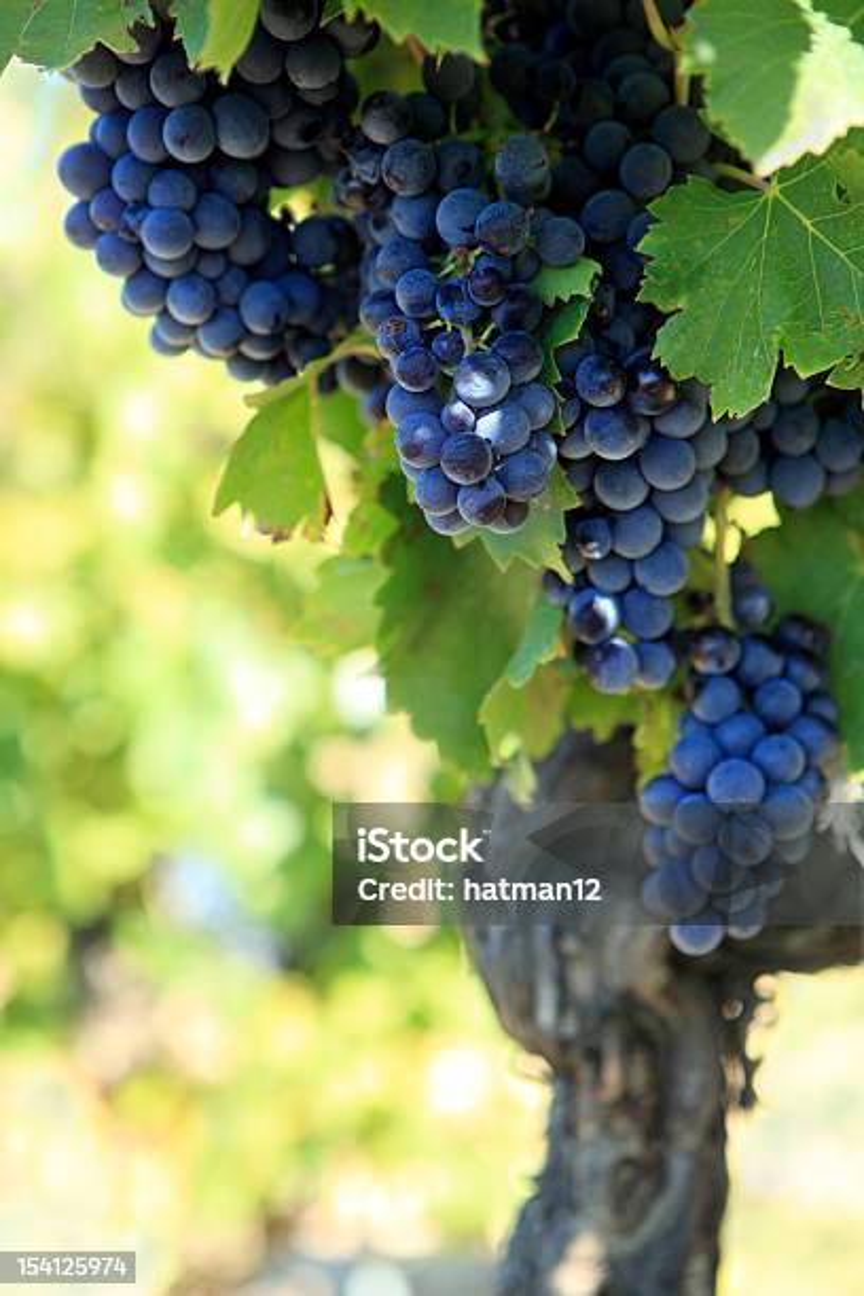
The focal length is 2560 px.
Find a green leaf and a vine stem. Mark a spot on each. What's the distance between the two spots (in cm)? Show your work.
Green leaf: pixel (447, 634), depth ≈ 95.6 cm
Vine stem: pixel (721, 564), depth ≈ 93.1 cm
Gap across the image ≈ 10.2 cm
Depth gap = 95.6 - 93.1 = 2.5 cm
Straight-line distance = sqrt(gap across the image^2 + depth gap^2) = sqrt(10.2^2 + 2.5^2) = 10.5 cm
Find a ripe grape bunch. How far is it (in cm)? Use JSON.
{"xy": [464, 316], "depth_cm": 79.4}
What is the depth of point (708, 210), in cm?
81.3
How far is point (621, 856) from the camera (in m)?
1.029
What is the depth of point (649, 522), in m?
0.860
